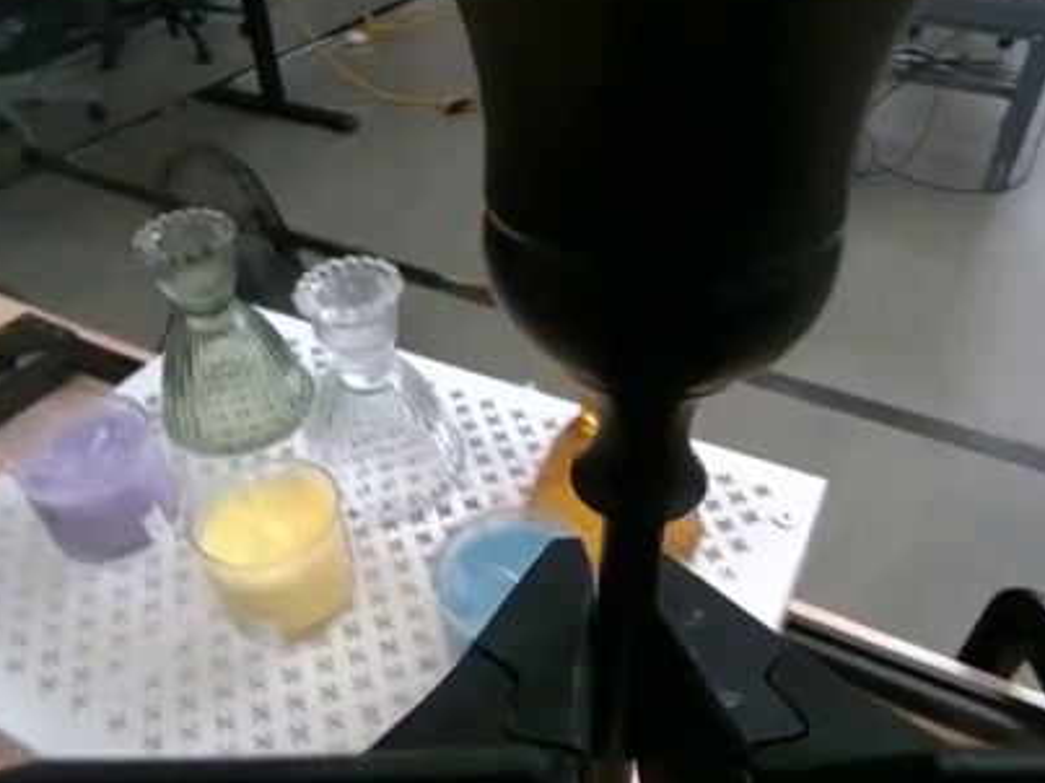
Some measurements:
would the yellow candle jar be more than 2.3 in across No.
